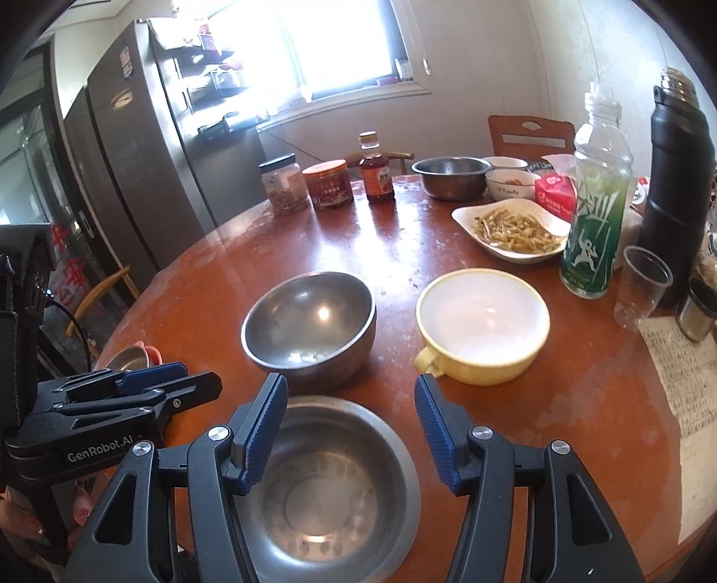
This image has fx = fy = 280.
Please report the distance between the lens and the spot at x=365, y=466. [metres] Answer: 0.169 m
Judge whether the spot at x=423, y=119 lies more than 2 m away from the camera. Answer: no
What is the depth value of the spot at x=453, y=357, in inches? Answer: 7.0 in
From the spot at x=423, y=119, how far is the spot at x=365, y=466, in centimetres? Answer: 140.5 cm
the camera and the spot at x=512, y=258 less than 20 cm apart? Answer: no
